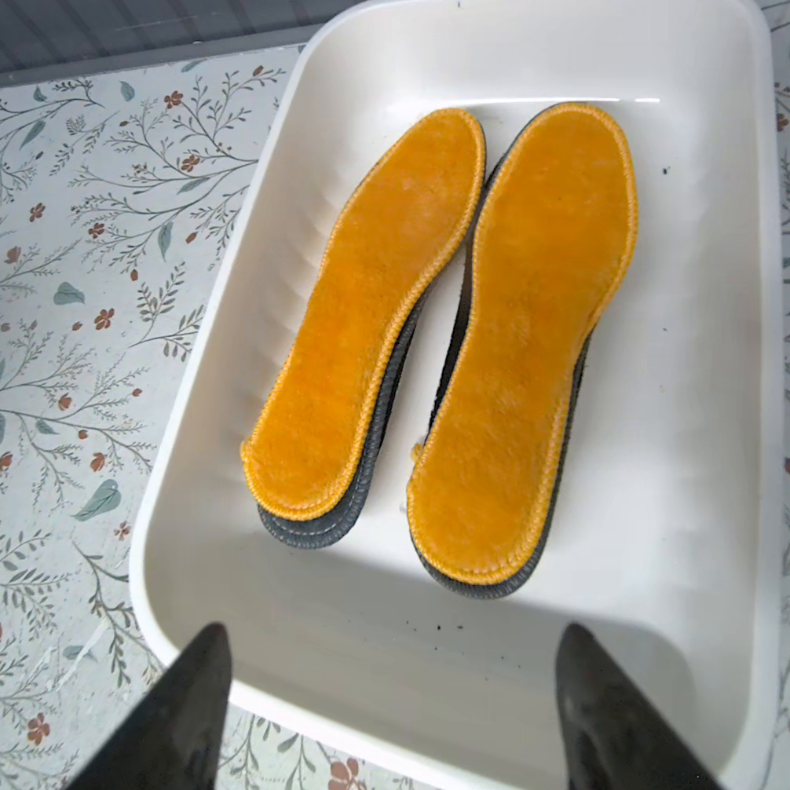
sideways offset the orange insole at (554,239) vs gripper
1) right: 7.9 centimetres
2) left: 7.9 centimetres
1) right: 7.9 centimetres
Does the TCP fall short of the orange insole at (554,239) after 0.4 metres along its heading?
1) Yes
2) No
2) No
